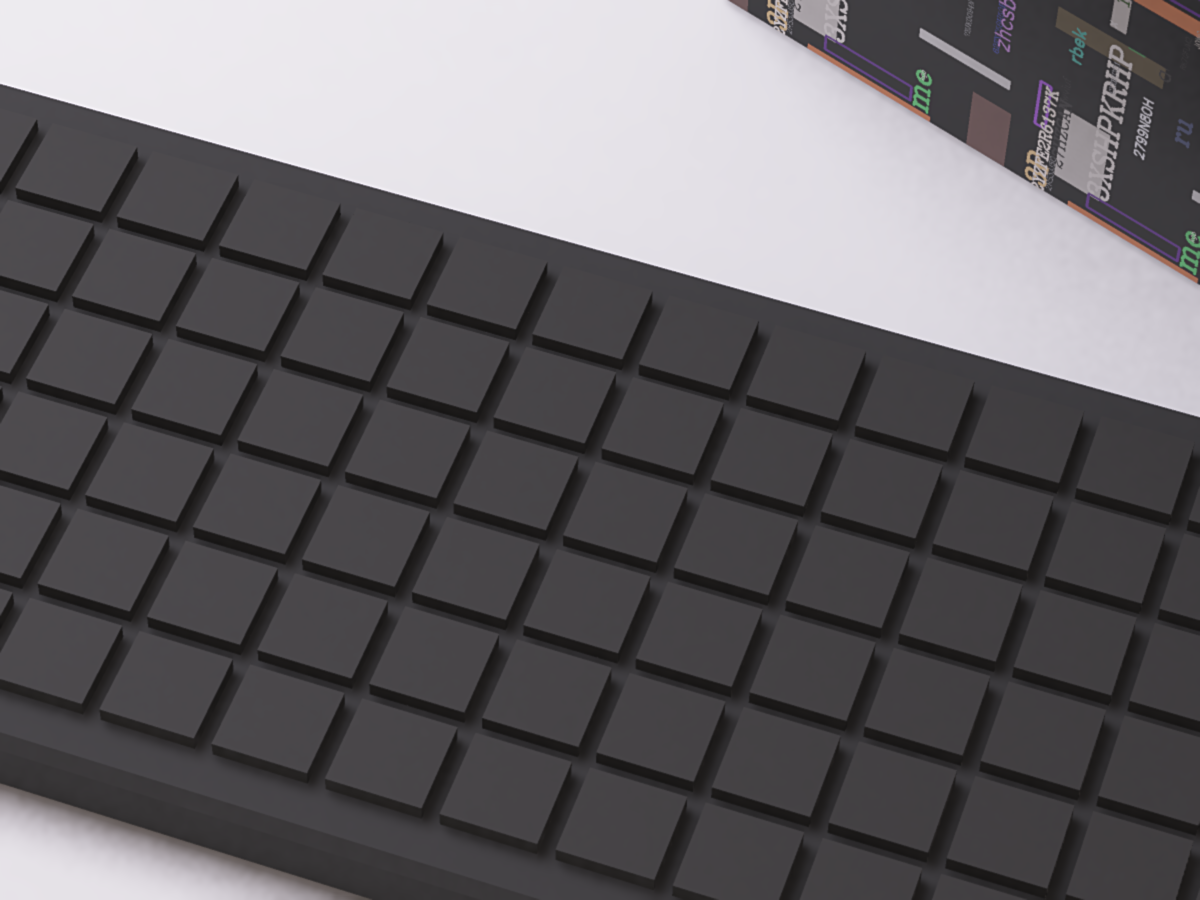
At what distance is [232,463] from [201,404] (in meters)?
0.014

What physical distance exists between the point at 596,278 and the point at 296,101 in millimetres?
79

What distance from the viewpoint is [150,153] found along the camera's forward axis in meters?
0.725

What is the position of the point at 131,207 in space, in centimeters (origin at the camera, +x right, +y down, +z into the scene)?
(-8.1, -4.2, 71.4)

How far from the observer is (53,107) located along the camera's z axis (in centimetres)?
73.2

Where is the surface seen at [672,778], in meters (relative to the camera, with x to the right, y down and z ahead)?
(0.011, 0.051, 0.645)

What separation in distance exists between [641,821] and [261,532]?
82 millimetres

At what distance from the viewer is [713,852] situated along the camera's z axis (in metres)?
0.636

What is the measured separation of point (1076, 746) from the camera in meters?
0.649

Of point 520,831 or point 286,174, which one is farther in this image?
point 286,174

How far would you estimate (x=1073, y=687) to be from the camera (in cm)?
65.7

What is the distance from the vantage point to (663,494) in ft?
2.224

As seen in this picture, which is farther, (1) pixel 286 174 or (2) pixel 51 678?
(1) pixel 286 174

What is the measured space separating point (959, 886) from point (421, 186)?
0.179 metres

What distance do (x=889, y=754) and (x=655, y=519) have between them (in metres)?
0.058

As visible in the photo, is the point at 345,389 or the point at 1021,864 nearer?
the point at 1021,864

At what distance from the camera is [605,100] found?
75.4 cm

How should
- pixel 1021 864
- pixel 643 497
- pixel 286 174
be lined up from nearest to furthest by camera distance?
pixel 1021 864 → pixel 643 497 → pixel 286 174

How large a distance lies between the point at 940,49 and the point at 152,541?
171mm

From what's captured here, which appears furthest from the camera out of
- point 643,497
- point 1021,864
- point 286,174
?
point 286,174

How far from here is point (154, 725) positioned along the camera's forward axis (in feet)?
2.127

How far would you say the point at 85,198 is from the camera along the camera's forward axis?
715 mm

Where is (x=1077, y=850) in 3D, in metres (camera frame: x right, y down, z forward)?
(0.074, 0.062, 0.641)
